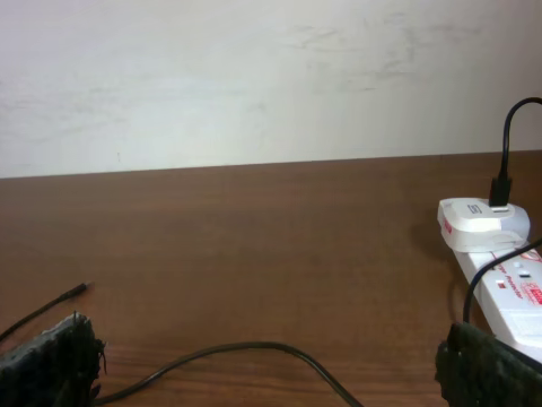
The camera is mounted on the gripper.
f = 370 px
### I'd like the distance from the camera to the surface at column 193, row 273. In centimeters, please. Use a full sentence.
The estimated depth of the surface at column 193, row 273 from the camera is 39.6 centimeters.

### In this picture, how far from the camera is the surface at column 18, row 50 in centimeters? Use a full sentence.
The surface at column 18, row 50 appears at a camera distance of 58.3 centimeters.

### Give me the range from the camera to the surface at column 536, row 242. In centimeters, please. Use a full sentence.
The camera is separated from the surface at column 536, row 242 by 37.1 centimeters.

### Need depth of the surface at column 1, row 217 from the camera. In centimeters, please. Use a full sentence.
The z-distance from the camera to the surface at column 1, row 217 is 55.9 centimeters.

### Can you tell if the surface at column 71, row 299 is more than 20 centimeters away from the camera?
Yes.

### Can you tell me which is farther away, the surface at column 290, row 244 or the surface at column 168, row 206? Use a full sentence.
Out of the surface at column 290, row 244 and the surface at column 168, row 206, the one further from the camera is the surface at column 168, row 206.

